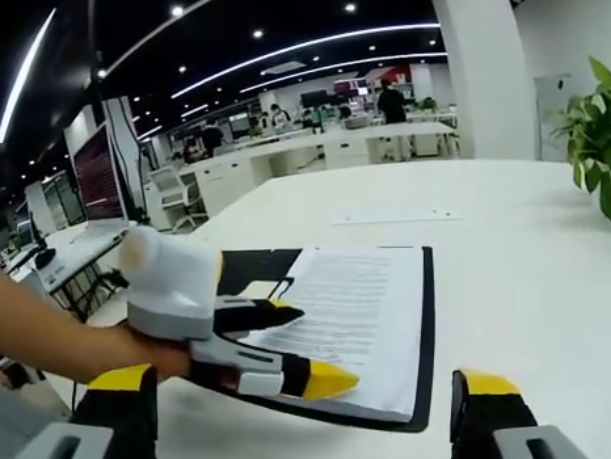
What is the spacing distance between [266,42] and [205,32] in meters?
1.358

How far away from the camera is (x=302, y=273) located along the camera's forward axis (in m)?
0.433

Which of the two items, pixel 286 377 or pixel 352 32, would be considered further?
pixel 352 32

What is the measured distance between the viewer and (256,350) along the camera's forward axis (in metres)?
0.186

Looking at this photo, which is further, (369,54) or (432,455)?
(369,54)

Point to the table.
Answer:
[550,273]

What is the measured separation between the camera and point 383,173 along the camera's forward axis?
94.7cm

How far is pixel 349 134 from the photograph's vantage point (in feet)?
8.372

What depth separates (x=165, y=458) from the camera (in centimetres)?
17.3

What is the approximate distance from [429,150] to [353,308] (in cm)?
478.0

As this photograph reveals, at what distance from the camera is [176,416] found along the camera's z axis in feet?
0.732

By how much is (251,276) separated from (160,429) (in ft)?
0.991

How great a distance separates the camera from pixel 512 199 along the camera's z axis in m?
0.540

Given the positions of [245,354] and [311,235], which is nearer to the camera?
[245,354]

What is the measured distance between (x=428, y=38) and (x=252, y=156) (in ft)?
17.695

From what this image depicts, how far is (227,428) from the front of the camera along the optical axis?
20.8cm

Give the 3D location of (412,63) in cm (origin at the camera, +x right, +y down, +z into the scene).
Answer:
(257.0, -405.9, 547.5)

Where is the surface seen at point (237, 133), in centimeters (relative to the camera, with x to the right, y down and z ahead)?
(-145.1, -212.9, 568.8)
